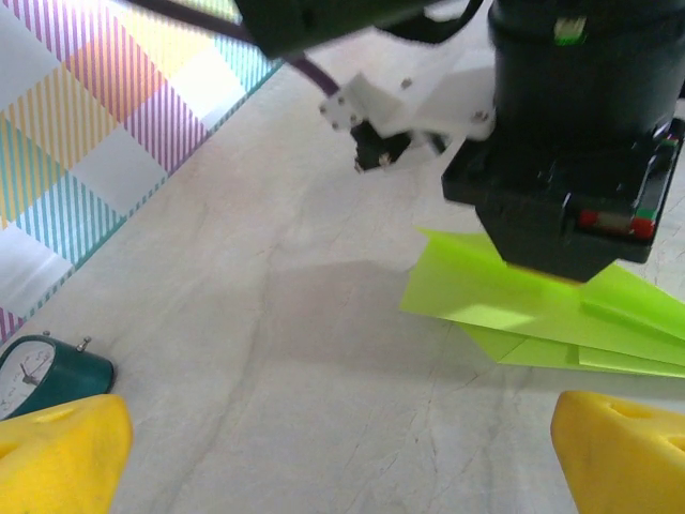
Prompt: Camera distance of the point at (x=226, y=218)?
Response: 44.7 cm

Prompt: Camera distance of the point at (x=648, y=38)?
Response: 10.7 cm

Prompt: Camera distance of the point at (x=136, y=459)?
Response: 30.6 cm

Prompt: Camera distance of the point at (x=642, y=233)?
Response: 12.7 cm

